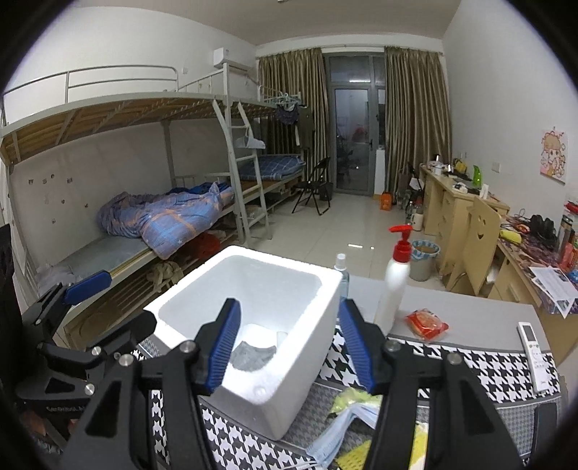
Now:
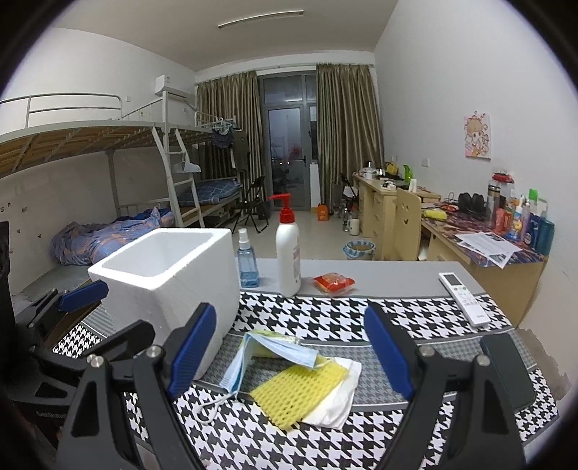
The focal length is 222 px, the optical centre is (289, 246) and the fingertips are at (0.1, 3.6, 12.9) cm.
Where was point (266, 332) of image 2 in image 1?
[358, 389]
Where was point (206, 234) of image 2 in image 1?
[308, 275]
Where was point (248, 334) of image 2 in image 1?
[348, 405]
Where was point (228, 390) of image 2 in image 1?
[316, 459]
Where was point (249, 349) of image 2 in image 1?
[348, 423]
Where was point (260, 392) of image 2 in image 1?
[347, 458]
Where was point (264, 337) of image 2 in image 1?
[364, 405]
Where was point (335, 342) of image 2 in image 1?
[424, 402]
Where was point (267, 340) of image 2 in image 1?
[365, 411]
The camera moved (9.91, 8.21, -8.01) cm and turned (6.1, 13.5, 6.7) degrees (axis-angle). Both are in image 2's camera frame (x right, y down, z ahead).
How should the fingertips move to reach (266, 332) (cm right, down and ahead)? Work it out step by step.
Same point in image 1: (358, 389)
Lens distortion: too large to triangulate
Estimated depth ≈ 30.3 cm
Right of the camera ≈ -3.3 cm
Down from the camera ≈ 12.3 cm
Offset = (right, down, depth) − fingertips = (-3.3, 12.3, 30.3) − (0.1, 3.6, 12.9) = (-3.4, 8.7, 17.4) cm
Would closing now pinch that exact spot? no
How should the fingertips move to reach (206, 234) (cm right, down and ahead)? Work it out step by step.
Same point in image 1: (308, 275)
Lens distortion: small
With the camera's turn undone = (308, 275) rotated by (-6.1, -13.5, -6.7) degrees = (260, 300)
Disparity in y = 300 − 234 = 66 px
Pixels from centre = 300 − 246 = 54 px
Depth = (focal length × move down − pixels from centre × move ahead) / disparity = (222 × 8.21 − 54 × (-8.01)) / 66 = (1822.62 − (-432.54)) / 66 = 2255.16 / 66 = 34.2 cm
Right of the camera ≈ -13.5 cm
Down from the camera ≈ -2.0 cm
Offset = (right, down, depth) − fingertips = (-13.5, -2.0, 34.2) − (0.1, 3.6, 12.9) = (-13.6, -5.6, 21.3) cm
Would closing now pinch that exact spot? no
